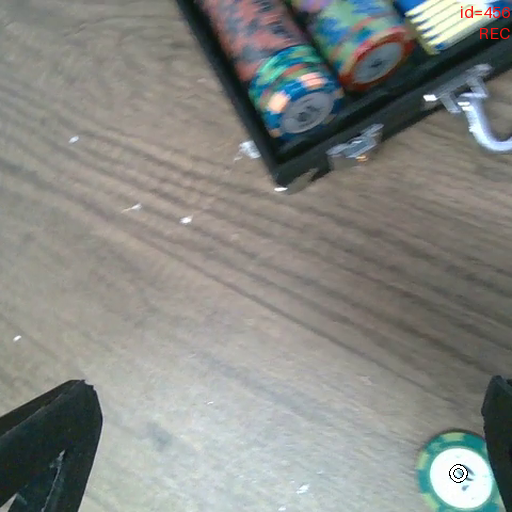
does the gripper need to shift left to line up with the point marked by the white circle No
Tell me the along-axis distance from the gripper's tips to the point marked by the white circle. Approx. 6.1 cm
